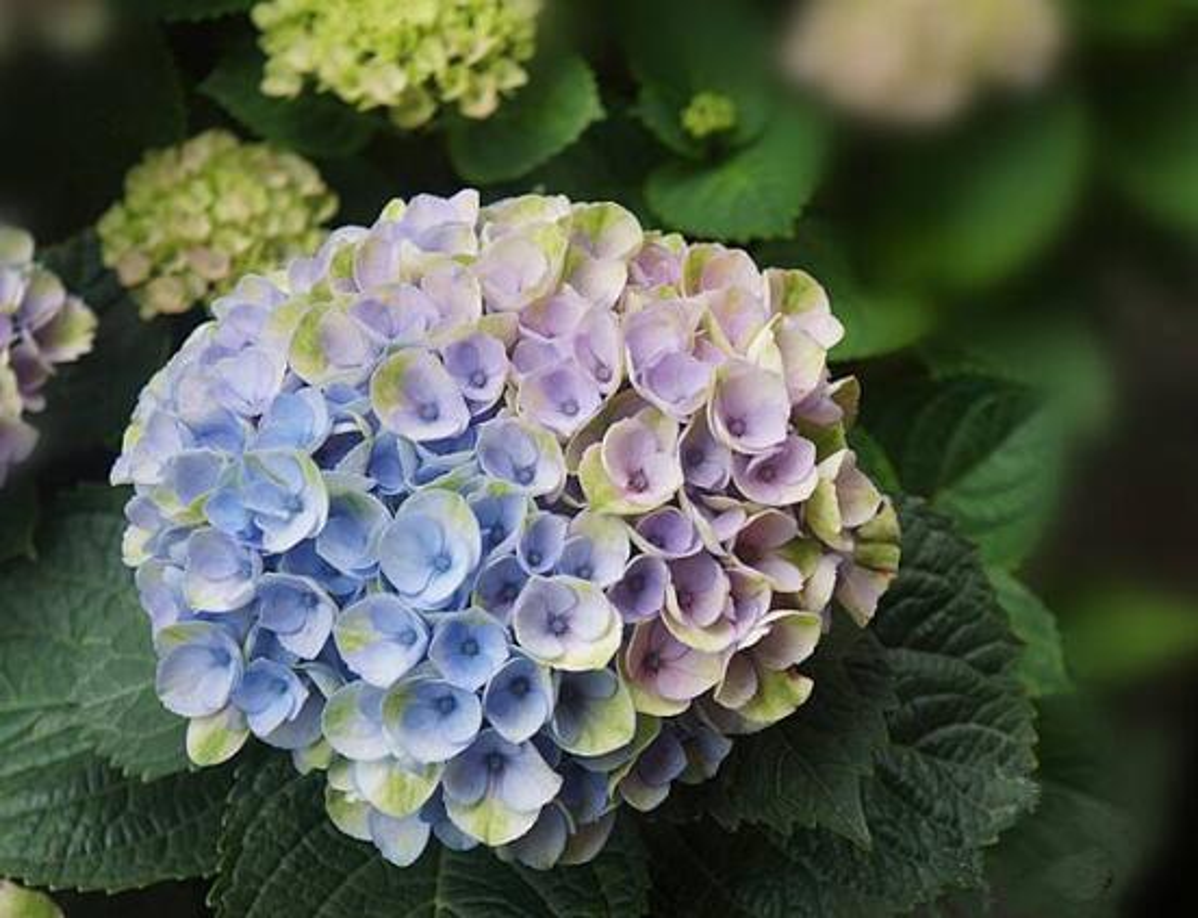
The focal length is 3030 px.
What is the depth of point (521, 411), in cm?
61.3
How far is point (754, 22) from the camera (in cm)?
75.9
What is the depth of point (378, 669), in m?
0.603
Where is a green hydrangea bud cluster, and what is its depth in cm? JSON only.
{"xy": [211, 220], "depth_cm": 78.9}
